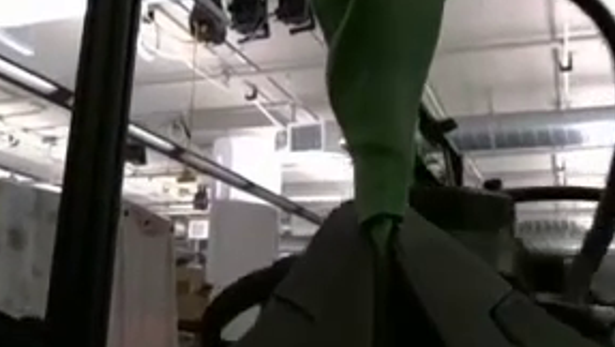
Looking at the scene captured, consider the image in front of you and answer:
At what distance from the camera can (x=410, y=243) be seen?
0.293 ft

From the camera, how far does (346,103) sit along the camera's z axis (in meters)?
0.107

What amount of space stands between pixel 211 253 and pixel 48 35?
7.591 ft

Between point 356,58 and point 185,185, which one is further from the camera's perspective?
point 185,185

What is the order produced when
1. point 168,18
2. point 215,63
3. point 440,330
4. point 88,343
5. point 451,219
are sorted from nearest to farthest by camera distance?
point 440,330 < point 451,219 < point 88,343 < point 168,18 < point 215,63

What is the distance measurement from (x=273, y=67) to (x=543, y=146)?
208.6cm

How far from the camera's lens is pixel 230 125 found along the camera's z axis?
5.192 m

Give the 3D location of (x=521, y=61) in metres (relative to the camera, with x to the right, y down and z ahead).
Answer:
(1.334, -0.702, 4.287)

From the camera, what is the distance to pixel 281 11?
11.793 feet

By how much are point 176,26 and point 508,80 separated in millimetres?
2160

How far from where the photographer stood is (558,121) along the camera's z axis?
4786 millimetres

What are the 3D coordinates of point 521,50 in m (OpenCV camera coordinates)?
(1.292, -0.745, 4.149)

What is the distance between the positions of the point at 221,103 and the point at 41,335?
4.503 m

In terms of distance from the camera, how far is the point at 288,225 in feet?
18.084

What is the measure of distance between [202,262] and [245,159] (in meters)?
0.847

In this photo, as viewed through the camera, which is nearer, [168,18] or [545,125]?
[168,18]

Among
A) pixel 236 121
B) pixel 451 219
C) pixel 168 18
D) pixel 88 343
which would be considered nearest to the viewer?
pixel 451 219

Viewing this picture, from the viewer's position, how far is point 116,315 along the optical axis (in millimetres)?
2967

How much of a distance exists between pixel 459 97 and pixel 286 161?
142.1cm

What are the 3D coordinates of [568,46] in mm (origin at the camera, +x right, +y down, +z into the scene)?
(1566, -765, 4116)

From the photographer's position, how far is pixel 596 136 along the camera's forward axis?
4.835 m

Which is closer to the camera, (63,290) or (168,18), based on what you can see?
(63,290)

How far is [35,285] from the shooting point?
8.820ft
